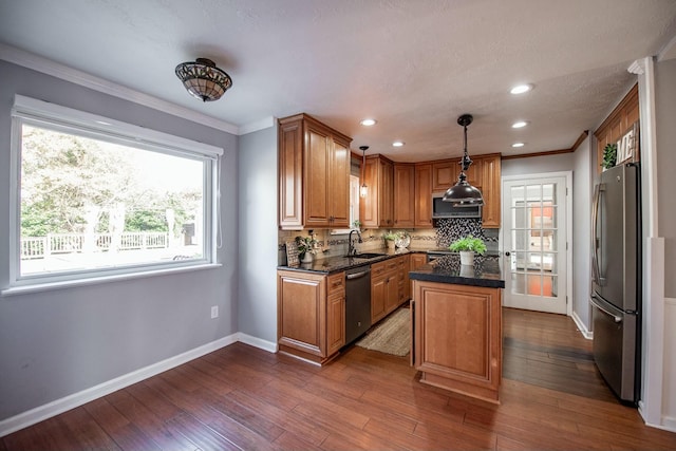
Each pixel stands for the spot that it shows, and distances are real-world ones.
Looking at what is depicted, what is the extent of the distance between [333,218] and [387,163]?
2.01 m

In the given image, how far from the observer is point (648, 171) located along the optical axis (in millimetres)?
1911

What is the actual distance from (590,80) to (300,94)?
2.31m

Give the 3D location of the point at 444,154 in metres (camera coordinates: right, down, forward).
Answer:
(1.70, -1.13, 4.52)

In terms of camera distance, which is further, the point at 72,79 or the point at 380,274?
the point at 380,274

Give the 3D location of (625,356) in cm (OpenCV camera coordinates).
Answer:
(208, 95, 204)

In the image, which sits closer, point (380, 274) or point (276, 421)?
point (276, 421)

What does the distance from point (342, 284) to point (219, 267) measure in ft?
4.50

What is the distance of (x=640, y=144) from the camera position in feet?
6.73

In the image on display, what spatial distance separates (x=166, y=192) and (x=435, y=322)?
278 centimetres

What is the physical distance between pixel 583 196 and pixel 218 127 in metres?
4.44

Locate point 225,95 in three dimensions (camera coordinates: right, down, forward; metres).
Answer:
(-0.99, -1.14, 2.48)

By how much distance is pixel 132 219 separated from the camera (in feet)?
8.30

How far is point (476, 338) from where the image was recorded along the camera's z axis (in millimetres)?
2180

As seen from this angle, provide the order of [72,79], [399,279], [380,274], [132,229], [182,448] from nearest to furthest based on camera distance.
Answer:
[182,448] < [72,79] < [132,229] < [380,274] < [399,279]

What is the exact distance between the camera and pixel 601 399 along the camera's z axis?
7.02 ft

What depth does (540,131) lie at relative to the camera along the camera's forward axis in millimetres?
3391

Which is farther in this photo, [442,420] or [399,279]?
[399,279]

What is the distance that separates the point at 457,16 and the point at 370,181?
10.2 feet

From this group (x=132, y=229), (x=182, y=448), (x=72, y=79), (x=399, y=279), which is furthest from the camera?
(x=399, y=279)

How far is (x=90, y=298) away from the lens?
7.17ft

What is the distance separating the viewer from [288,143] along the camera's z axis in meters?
2.97

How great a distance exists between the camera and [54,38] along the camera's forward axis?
5.65 feet
